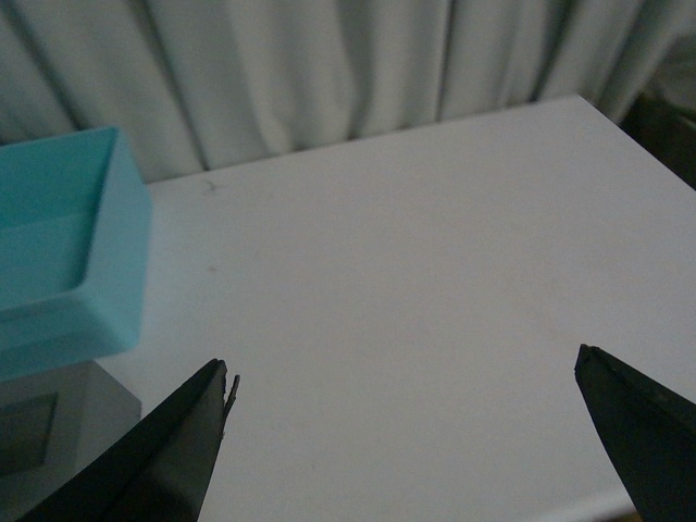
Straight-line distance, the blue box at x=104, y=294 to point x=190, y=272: 11.9cm.
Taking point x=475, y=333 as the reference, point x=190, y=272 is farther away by 6.9cm.
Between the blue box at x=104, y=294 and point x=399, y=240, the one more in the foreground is the blue box at x=104, y=294.
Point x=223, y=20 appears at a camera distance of 42.4cm.
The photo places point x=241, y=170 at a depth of 57.1cm.
